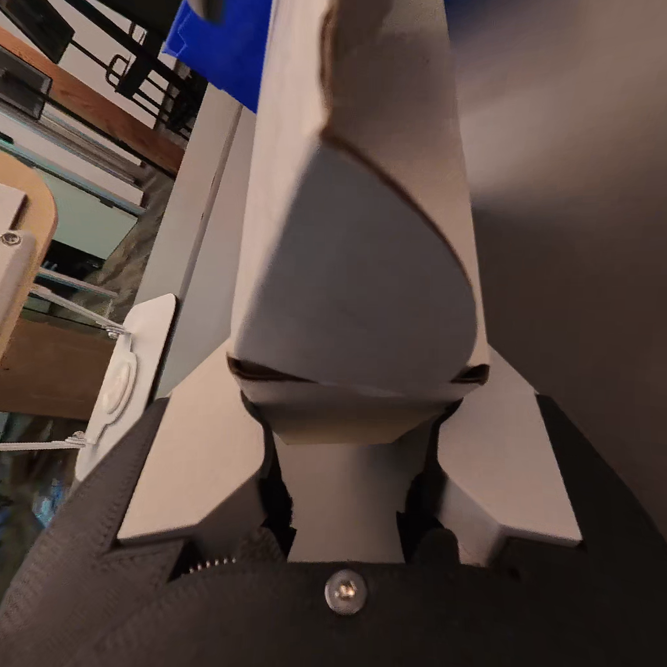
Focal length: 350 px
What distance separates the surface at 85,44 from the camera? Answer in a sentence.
The surface at 85,44 lies at roughly 396.8 cm from the camera.

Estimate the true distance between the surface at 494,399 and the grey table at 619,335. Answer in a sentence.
The distance from the surface at 494,399 to the grey table at 619,335 is 6.6 cm.

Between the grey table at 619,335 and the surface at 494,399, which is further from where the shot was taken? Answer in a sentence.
Comparing how far the surface at 494,399 and the grey table at 619,335 are from the camera, the farther is the grey table at 619,335.

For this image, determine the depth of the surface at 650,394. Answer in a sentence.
Seen from the camera, the surface at 650,394 lies at a depth of 10.4 cm.

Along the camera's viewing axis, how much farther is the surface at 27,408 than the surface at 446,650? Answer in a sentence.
The depth of the surface at 27,408 exceeds that of the surface at 446,650 by 213.3 cm.

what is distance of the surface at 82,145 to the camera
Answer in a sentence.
In camera coordinates, the surface at 82,145 has a depth of 386.4 cm.

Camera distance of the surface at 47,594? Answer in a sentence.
The distance between the lens and the surface at 47,594 is 5.5 cm.

